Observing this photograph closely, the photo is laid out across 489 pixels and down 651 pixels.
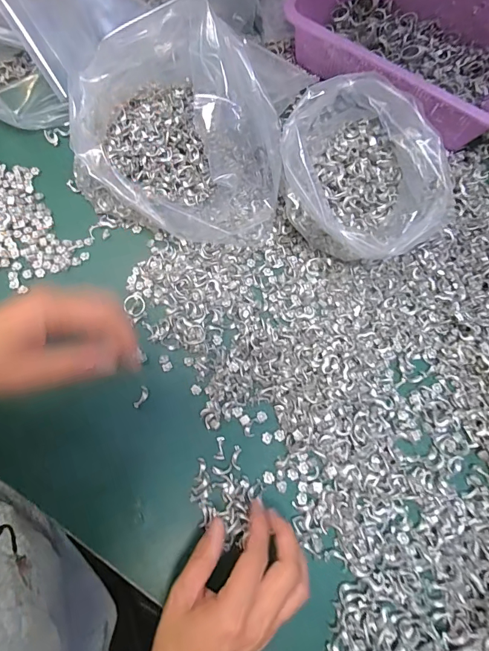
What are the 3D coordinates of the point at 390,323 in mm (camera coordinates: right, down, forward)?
(144, -5, 417)

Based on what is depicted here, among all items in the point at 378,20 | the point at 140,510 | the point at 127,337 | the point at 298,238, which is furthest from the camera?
the point at 378,20

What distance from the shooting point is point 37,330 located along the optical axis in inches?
9.09

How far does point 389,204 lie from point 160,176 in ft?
0.752

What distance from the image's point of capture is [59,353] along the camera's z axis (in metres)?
0.237

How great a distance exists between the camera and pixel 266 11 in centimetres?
47.9

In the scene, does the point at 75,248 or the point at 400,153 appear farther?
the point at 75,248

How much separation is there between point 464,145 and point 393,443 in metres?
0.362

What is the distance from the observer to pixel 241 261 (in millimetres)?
424

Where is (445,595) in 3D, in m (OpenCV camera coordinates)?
(0.155, 0.210, 0.354)

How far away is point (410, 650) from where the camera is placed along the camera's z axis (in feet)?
1.104

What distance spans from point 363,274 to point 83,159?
302 mm

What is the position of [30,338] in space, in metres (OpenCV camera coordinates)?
(-0.130, 0.007, 0.229)

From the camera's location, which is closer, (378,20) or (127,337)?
(127,337)

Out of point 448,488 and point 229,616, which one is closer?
point 229,616

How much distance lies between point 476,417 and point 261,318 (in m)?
0.217

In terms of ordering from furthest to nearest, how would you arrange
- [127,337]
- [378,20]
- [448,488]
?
1. [378,20]
2. [448,488]
3. [127,337]

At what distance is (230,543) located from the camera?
1.120 ft

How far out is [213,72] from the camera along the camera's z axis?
314 mm

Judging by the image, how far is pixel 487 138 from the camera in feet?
1.678

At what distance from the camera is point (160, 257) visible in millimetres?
411

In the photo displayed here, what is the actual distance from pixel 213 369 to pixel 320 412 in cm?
10.4

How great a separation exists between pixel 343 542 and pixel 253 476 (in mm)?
87
